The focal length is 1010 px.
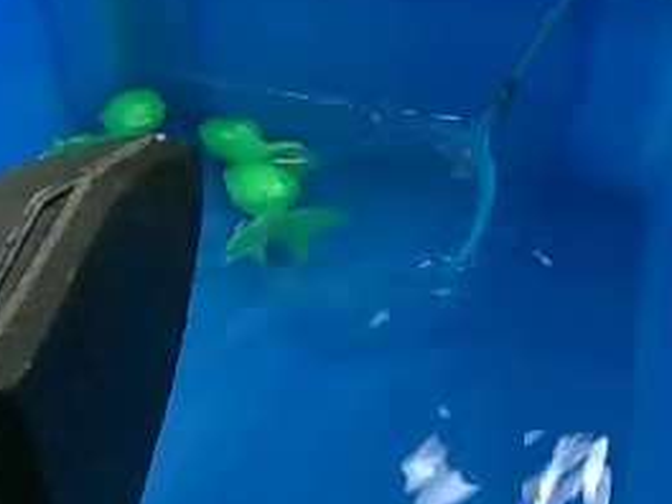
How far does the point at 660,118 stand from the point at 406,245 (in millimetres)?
75

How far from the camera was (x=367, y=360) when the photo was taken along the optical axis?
0.24 m

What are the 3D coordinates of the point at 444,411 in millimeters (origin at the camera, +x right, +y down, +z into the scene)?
(25, 36, 226)

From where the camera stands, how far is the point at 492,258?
0.867 feet

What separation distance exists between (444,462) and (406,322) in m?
0.04

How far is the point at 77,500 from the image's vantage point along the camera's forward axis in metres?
0.07

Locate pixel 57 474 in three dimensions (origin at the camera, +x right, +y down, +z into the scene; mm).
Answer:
(-17, 14, 66)

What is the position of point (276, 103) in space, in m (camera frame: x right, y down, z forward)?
(-0.017, -0.044, 0.300)

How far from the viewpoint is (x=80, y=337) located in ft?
0.22

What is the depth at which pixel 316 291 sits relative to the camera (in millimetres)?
257

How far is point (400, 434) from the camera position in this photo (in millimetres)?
222

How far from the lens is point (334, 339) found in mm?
244

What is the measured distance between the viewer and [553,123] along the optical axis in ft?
0.89

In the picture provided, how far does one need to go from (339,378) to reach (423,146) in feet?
0.28

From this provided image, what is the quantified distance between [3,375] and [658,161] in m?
0.23

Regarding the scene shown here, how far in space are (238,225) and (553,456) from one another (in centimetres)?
11.0

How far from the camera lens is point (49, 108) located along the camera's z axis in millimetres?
287
